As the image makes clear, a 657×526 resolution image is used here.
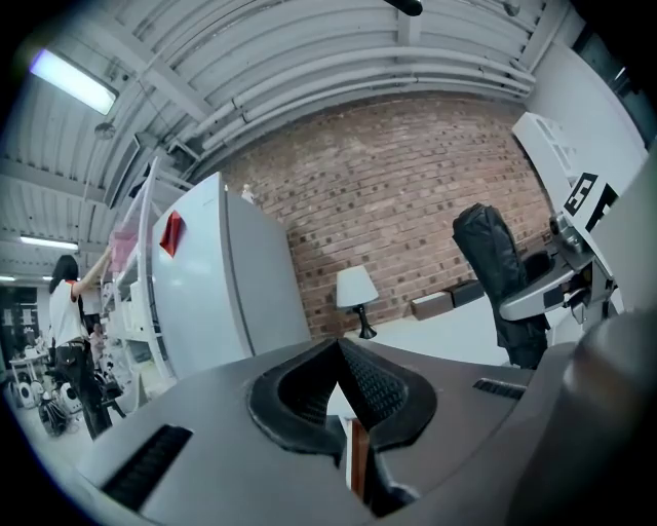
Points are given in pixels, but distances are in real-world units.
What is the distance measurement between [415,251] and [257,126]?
5.686 feet

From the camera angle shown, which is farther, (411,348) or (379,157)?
(379,157)

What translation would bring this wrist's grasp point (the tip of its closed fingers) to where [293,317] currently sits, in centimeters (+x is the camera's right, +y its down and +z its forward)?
(-19.5, 22.1, 61.1)

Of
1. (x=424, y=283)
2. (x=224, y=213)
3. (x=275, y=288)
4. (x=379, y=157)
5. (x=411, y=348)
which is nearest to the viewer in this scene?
(x=224, y=213)

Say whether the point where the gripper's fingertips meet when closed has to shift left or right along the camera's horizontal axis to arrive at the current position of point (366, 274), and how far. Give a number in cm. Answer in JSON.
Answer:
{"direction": "right", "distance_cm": 16.2}

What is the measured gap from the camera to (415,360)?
0.07 m

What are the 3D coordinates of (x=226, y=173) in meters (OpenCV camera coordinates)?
(-0.990, -0.836, 1.183)

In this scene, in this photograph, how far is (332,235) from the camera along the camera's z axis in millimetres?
940

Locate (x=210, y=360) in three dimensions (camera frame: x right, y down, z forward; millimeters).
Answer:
(-379, 310, 367)

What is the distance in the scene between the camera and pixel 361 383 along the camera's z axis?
75 mm

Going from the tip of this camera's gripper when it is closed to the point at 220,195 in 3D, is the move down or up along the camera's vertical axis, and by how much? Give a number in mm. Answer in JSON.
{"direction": "up", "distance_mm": 265}

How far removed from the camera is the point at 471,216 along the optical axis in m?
0.14

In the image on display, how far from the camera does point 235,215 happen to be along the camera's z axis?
49.3cm

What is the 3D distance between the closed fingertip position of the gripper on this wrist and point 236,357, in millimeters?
420

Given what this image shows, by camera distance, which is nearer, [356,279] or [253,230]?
[253,230]

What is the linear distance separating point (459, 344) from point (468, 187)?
999 mm

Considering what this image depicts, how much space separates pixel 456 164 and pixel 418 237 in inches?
25.37

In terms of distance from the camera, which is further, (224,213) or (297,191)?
(297,191)

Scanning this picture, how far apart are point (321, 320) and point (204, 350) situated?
64.9cm

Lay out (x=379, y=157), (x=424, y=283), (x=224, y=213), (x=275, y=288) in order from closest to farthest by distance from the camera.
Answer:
1. (x=224, y=213)
2. (x=275, y=288)
3. (x=424, y=283)
4. (x=379, y=157)

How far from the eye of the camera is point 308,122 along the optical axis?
104.1cm

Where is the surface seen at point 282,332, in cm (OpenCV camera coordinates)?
(-20.2, 29.3, 59.7)

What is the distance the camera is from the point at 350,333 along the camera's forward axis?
850 mm

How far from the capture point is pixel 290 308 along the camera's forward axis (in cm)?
72.2

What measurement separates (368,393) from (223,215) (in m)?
0.55

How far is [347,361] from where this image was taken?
0.295 ft

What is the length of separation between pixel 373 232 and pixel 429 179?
535mm
